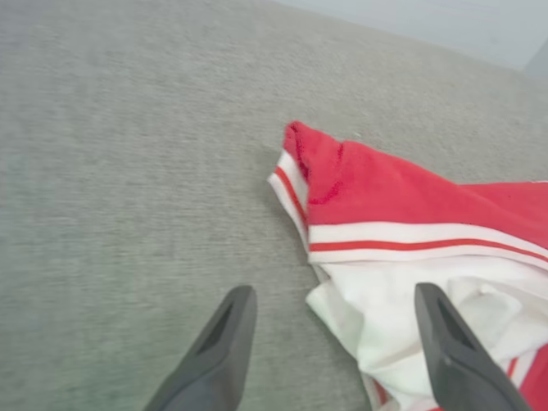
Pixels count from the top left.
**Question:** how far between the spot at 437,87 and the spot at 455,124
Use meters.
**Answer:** 0.051

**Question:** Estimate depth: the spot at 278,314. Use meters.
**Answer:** 0.159

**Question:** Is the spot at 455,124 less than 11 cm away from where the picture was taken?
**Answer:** No

